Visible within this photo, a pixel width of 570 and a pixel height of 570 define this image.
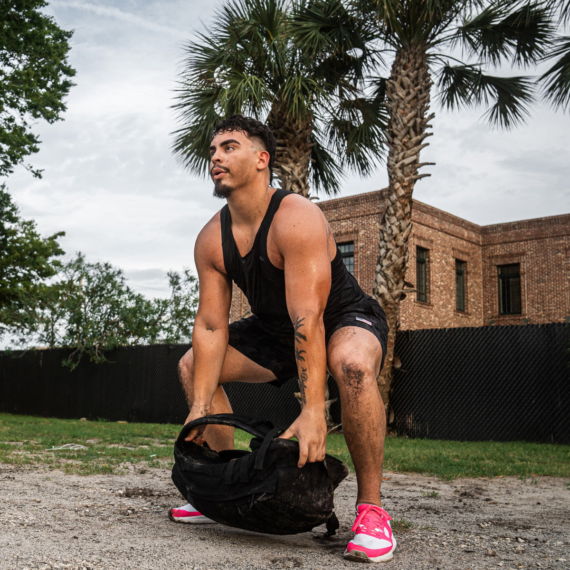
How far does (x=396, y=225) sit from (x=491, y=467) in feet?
14.3

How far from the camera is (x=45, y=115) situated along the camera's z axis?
46.4 ft

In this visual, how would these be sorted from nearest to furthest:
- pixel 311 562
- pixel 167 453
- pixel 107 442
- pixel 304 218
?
pixel 311 562, pixel 304 218, pixel 167 453, pixel 107 442

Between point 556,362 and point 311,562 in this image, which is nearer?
point 311,562

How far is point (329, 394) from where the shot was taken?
1029cm

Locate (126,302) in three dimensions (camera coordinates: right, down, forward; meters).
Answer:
(-3.95, 0.43, 14.71)

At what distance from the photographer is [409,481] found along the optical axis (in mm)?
4664

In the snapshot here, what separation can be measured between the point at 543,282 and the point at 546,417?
12.6 meters

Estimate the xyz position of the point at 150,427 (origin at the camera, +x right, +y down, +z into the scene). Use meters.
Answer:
(-2.49, 2.64, 10.97)

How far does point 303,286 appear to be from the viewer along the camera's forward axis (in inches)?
96.7

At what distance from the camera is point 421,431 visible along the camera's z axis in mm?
9805

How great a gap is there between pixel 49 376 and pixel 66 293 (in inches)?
95.7

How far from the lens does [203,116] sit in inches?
396

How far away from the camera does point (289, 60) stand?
9.98 metres

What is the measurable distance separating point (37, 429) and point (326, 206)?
12.1 metres

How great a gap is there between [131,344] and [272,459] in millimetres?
13518

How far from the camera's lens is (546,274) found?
2020 cm

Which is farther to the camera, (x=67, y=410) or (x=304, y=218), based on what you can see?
(x=67, y=410)

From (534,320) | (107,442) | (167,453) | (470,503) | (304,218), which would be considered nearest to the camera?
(304,218)

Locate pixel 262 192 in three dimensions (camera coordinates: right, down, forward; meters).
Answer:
(-0.10, -0.43, 2.75)

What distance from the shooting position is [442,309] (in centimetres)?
1936

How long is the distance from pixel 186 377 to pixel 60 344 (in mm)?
13412

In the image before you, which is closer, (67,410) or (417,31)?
(417,31)
